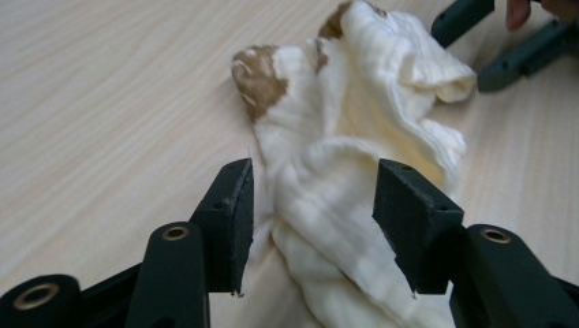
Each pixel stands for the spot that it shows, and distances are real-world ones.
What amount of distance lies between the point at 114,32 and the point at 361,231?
0.232 meters

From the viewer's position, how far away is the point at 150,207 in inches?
5.70

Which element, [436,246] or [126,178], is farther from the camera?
[126,178]

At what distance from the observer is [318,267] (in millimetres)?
106

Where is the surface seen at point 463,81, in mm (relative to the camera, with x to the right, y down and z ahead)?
(104, -50, 177)

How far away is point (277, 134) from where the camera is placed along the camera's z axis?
16.4cm

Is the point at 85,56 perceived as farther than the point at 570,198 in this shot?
Yes

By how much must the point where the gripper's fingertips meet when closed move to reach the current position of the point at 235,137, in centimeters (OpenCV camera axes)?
(-4.1, -2.3, 5.8)

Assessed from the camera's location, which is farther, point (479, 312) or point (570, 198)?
point (570, 198)

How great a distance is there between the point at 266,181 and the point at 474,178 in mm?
117

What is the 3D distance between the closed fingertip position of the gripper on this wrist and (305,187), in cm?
0.8

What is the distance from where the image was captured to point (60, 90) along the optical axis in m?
0.185

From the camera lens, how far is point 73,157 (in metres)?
0.158

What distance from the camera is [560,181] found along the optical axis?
0.552 feet

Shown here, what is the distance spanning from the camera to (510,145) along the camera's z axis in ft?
0.594

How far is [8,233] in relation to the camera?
13.4 cm

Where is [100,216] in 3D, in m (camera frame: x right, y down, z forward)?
(-0.090, 0.025, 0.141)

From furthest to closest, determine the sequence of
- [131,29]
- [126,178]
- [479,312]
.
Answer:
[131,29], [126,178], [479,312]

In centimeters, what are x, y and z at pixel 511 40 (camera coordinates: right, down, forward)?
(18.6, -10.4, 24.6)

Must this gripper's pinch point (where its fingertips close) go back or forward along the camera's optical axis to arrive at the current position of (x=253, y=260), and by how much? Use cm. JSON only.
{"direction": "forward", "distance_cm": 2.0}

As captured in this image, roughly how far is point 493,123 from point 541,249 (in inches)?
3.26

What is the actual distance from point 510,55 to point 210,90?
0.178 m

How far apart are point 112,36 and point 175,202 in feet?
0.510

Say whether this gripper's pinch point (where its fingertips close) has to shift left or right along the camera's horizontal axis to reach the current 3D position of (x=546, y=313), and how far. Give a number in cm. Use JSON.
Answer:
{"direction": "right", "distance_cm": 3.1}

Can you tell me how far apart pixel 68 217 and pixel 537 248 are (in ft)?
0.745

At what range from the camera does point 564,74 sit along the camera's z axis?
0.734ft

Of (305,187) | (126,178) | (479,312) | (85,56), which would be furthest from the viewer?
(85,56)
